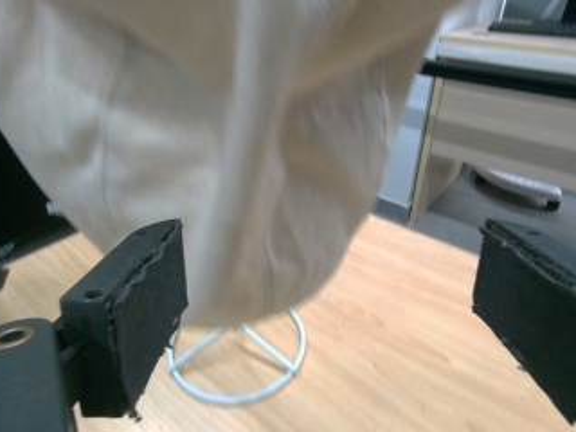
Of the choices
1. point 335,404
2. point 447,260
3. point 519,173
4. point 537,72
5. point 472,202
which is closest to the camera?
point 335,404

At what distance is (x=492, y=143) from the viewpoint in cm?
132.8

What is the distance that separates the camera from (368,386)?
0.35 meters

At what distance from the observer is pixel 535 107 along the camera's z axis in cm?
120.2

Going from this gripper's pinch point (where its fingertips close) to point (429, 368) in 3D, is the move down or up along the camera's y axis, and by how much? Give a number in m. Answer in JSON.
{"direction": "down", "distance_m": 0.138}

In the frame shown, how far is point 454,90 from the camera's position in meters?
1.33

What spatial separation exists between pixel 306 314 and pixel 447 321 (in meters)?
0.15

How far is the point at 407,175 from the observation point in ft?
5.22

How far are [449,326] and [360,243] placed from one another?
0.16 meters

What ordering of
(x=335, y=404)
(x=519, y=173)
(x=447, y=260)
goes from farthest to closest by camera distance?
1. (x=519, y=173)
2. (x=447, y=260)
3. (x=335, y=404)

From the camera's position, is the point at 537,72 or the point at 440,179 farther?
the point at 440,179

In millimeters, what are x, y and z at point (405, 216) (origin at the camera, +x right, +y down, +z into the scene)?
(514, 4, 1692)

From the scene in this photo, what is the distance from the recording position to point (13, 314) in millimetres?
428

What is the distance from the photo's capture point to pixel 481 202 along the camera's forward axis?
1.82 metres

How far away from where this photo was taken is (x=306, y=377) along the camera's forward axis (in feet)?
1.18

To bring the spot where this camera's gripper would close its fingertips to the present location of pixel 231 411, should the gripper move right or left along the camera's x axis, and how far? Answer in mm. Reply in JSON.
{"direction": "left", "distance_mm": 59}

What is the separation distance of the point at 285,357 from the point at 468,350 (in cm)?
18.3

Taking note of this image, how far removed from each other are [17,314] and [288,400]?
31.3 centimetres

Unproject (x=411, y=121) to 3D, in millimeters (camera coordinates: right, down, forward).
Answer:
(470, -360, 1477)

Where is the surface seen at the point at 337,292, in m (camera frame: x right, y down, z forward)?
(0.058, 0.088, 0.452)

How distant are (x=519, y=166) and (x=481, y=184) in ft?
2.28

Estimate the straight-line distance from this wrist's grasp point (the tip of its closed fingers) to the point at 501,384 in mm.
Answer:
337

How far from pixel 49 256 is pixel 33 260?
19 mm

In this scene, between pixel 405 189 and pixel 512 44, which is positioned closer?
pixel 512 44

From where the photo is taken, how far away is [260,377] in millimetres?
358

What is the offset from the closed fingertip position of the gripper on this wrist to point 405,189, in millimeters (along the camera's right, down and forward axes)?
(485, -116, 1521)
